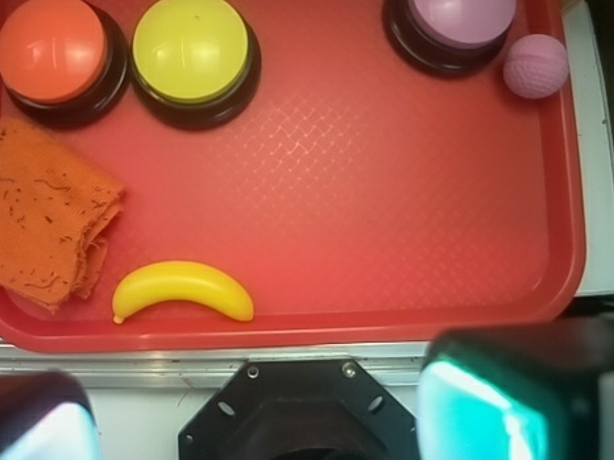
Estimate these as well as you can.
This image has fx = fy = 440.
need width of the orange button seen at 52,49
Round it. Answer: I'd say 7 cm.
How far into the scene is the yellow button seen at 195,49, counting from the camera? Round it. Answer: About 25 cm.
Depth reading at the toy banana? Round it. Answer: The toy banana sits about 26 cm away.
